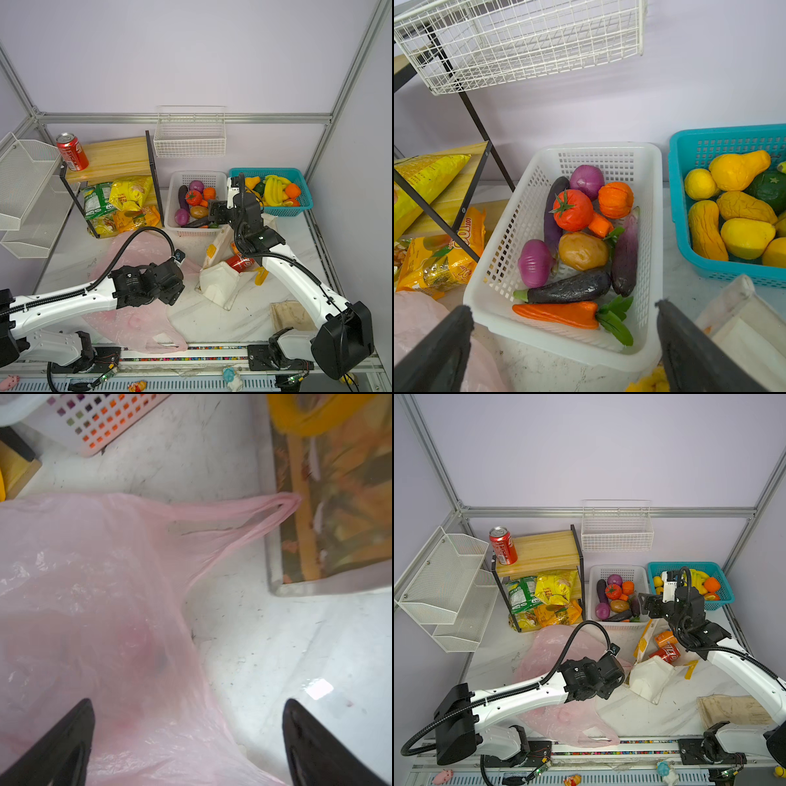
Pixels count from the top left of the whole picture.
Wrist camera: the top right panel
[request] Side of the potato at (582, 250) with respect to the end effector: left or right?
[reply] right
[request] Tell me how far the end effector's fingertips are from the purple onion at (535, 263). (in millimetres)
[reply] 283
[request] How far does the tomato at (571, 210) sit to either side of the jaws, in millimetres?
[reply] right: 23
[request] How much should the hand move in the plane perpendicular to the gripper's axis to point right at the white basket at (556, 341), in millimetres?
[reply] left: 2 / down: 177
[request] Along the gripper's pointing direction, how far is the fingertip plane from the potato at (582, 250), in millimetres?
[reply] 227
